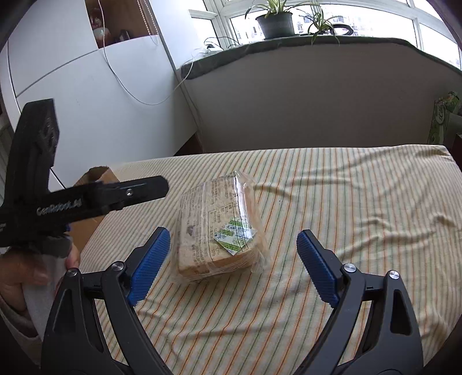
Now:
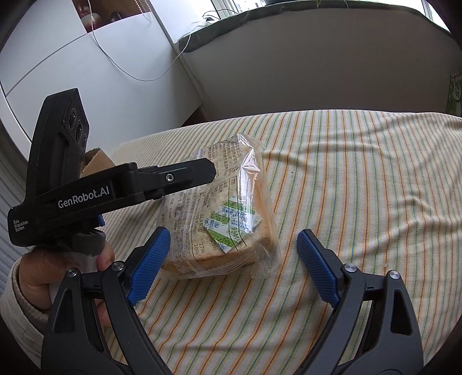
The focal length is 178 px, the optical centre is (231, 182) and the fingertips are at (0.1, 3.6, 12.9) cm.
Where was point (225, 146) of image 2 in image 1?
[226, 179]
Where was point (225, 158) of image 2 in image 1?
[226, 187]
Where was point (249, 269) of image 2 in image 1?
[248, 270]
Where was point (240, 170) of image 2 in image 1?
[239, 196]
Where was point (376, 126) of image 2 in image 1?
[351, 162]
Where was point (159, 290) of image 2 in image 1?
[173, 291]
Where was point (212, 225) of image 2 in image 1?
[220, 237]
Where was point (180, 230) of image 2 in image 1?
[198, 240]
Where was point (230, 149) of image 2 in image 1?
[230, 181]
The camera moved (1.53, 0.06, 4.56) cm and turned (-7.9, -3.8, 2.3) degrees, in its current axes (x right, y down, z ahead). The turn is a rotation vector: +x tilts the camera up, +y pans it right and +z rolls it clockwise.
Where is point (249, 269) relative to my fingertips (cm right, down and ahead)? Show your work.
In image 1: (248, 270)
Lens distortion: too large to triangulate
Depth ≈ 11.1 cm
Right of the camera ≈ 1.2 cm
Down from the camera ≈ 5.9 cm
Offset = (right, down, depth) - fingertips = (1.2, 5.9, 11.1) - (0.1, 3.6, 12.9) = (1.1, 2.3, -1.8) cm
Would the fingertips close on that exact spot? maybe
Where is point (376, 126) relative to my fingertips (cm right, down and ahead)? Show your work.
In image 1: (351, 162)
Lens distortion: too large to triangulate
Depth ≈ 14.0 cm
Right of the camera ≈ 16.0 cm
Down from the camera ≈ -6.2 cm
Offset = (right, down, depth) - fingertips = (16.0, -6.2, 14.0) - (0.1, 3.6, 12.9) = (15.9, -9.8, 1.1) cm
Would the fingertips close on that exact spot? no
